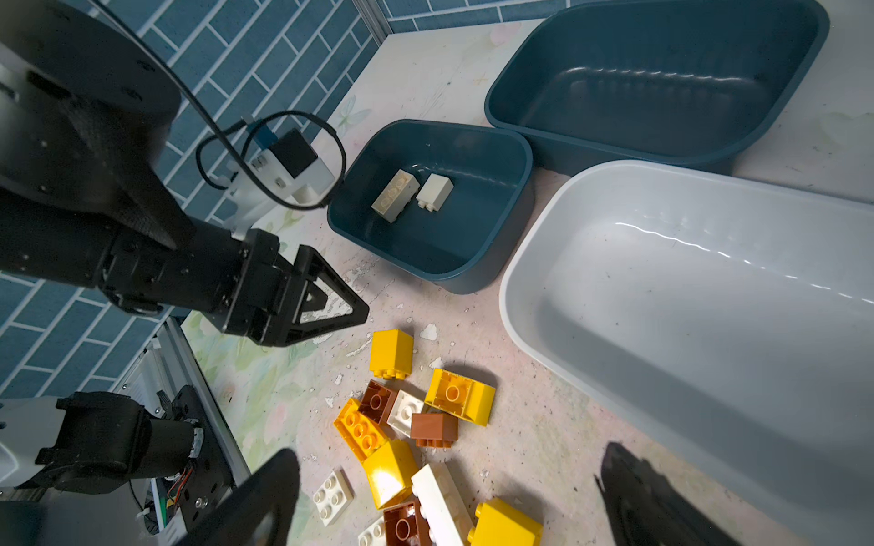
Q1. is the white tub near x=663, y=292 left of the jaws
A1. no

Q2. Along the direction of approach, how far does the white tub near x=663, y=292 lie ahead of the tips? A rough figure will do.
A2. About 0.16 metres.

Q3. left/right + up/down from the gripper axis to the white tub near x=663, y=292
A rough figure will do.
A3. Right 0.18 metres, down 0.03 metres.

